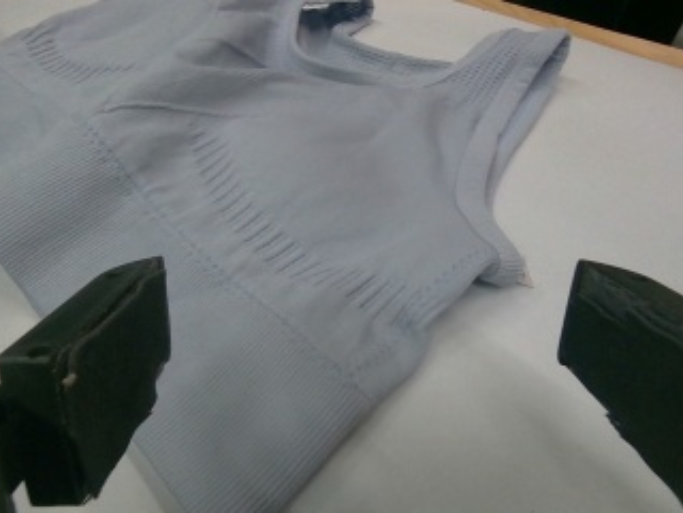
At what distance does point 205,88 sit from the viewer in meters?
0.217

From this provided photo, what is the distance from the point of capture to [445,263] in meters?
0.167

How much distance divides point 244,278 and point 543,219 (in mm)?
137

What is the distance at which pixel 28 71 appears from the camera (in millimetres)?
241

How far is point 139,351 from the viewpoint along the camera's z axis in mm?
77

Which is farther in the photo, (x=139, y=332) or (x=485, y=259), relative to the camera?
(x=485, y=259)

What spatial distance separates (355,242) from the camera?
0.595 feet

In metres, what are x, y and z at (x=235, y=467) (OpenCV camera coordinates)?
(-0.029, 0.057, 0.124)

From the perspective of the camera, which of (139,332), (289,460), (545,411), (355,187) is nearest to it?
(139,332)

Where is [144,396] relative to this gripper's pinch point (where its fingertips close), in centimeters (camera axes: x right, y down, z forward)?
(-3.7, 1.8, -3.4)

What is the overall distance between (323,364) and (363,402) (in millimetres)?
17

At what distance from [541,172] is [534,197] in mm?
23

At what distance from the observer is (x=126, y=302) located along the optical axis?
7.4cm

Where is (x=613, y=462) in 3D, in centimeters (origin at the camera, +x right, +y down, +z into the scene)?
(7.9, 6.0, 13.9)

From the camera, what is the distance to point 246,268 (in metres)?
0.170

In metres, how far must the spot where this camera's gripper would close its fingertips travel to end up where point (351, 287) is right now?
0.052

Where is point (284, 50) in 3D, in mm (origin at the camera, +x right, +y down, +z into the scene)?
(-33, -121, 270)

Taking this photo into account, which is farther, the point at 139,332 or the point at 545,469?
the point at 545,469

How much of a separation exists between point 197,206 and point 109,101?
2.51 inches

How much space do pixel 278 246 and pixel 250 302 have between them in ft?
0.089

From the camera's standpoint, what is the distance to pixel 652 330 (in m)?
0.074

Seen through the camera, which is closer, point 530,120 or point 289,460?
point 289,460

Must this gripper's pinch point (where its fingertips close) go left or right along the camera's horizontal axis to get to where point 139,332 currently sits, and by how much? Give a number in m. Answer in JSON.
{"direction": "left", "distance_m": 0.037}

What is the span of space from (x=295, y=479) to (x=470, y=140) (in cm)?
18.5

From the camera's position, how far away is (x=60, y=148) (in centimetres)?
18.1

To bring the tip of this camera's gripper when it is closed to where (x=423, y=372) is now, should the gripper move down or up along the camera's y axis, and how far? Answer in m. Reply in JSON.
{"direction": "down", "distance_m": 0.032}

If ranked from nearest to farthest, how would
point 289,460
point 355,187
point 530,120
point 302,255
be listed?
point 289,460, point 302,255, point 355,187, point 530,120
